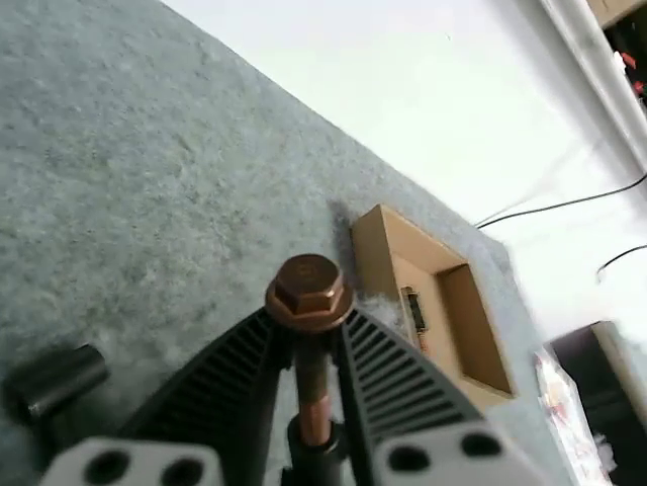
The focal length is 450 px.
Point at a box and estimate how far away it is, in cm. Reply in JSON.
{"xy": [455, 316], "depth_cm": 48.4}
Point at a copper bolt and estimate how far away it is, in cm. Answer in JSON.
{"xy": [308, 298], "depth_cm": 10.9}
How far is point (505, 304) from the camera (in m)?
0.660
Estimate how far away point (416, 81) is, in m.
0.519
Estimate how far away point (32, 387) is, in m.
0.168
